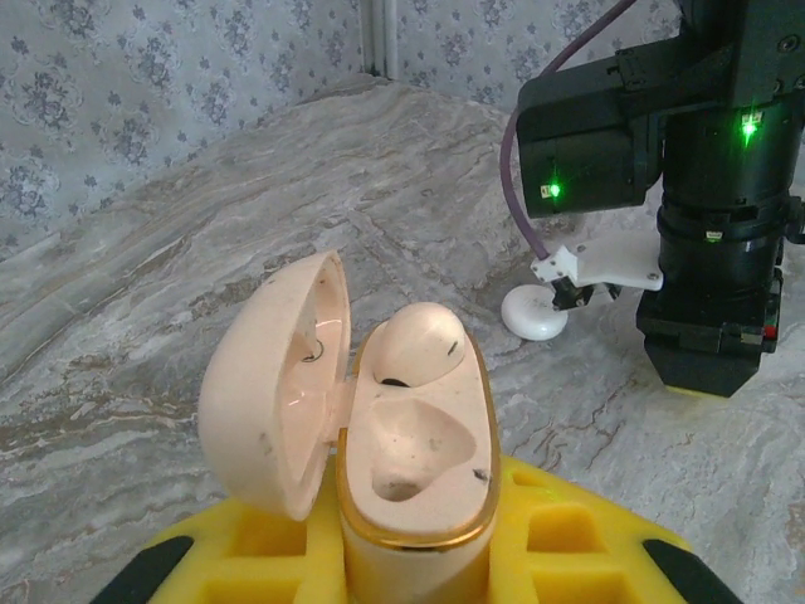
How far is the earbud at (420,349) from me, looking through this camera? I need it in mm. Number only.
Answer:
80
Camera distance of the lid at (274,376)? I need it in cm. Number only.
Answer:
5.8
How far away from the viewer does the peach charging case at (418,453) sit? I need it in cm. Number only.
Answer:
7.0
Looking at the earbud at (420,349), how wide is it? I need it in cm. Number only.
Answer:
1.4
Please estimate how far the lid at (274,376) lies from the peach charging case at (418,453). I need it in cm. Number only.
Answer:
2.5
